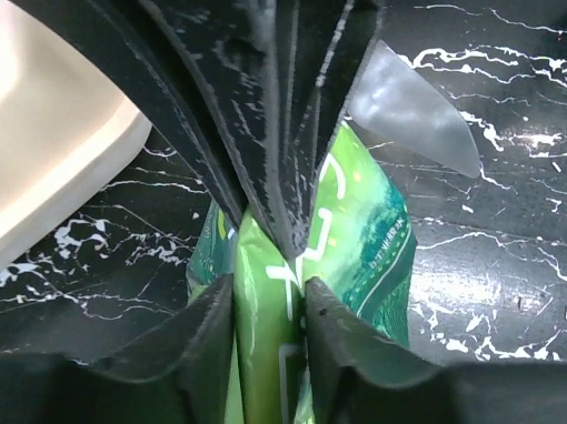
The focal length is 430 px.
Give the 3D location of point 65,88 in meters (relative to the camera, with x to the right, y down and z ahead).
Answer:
(-0.116, -0.066, 0.229)

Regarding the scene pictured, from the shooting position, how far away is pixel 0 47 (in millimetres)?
199

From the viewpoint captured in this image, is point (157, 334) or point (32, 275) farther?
point (32, 275)

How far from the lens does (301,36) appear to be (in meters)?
0.11

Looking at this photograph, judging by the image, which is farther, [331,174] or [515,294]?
[515,294]

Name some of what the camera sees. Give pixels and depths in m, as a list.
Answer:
- litter box [18,173]: 0.243 m

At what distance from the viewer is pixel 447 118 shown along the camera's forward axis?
0.34 metres

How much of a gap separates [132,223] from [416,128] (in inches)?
9.03

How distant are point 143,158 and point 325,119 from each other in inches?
9.50

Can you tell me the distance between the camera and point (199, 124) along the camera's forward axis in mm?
106

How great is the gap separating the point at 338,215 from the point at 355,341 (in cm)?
7.7

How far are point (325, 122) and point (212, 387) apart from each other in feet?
0.27

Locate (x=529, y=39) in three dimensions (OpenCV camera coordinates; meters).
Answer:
(0.197, -0.138, 0.354)

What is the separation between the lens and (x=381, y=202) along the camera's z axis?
7.16 inches

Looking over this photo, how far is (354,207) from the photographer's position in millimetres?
170

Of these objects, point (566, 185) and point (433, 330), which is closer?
point (433, 330)

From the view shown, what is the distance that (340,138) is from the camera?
177 mm

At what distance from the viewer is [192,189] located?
0.33 meters
